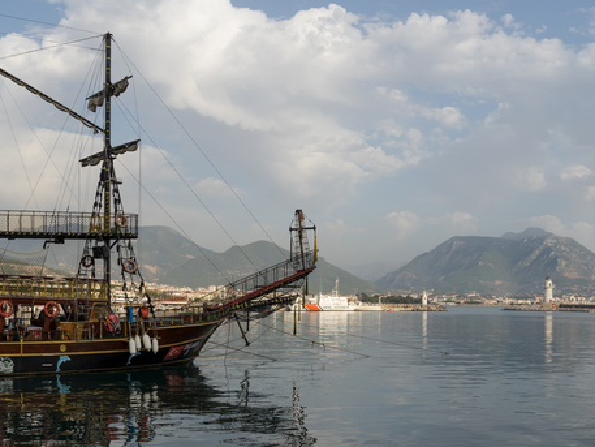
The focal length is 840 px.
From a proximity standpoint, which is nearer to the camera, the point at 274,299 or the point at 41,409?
the point at 41,409

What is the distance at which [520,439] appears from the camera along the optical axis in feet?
70.5

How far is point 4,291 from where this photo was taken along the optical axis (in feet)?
137

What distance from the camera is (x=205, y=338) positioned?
159 feet

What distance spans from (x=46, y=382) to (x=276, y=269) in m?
13.9

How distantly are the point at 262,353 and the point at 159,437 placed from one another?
38050 mm

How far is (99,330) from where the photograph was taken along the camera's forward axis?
43.3 metres

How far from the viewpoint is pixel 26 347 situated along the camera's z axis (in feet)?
134

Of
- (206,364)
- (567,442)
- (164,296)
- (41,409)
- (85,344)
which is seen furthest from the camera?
(164,296)

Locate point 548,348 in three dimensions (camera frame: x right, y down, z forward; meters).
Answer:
(20.48, 10.28, 66.11)

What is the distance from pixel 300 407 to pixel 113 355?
51.1ft

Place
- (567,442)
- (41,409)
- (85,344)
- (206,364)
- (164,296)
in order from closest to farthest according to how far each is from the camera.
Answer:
(567,442), (41,409), (85,344), (206,364), (164,296)

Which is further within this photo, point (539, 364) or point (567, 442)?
point (539, 364)

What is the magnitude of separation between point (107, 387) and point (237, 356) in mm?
22810

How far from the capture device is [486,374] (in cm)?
4191

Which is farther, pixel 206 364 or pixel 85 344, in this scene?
pixel 206 364

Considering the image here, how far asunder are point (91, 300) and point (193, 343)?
19.7ft

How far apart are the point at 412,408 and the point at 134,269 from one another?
2222 cm

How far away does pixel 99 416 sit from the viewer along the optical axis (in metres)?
28.0

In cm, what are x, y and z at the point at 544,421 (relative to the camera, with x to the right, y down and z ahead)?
(754, 611, 2472)

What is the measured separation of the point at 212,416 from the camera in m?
28.0

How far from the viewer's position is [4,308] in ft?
137

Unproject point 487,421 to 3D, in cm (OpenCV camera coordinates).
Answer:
(579, 609, 2504)
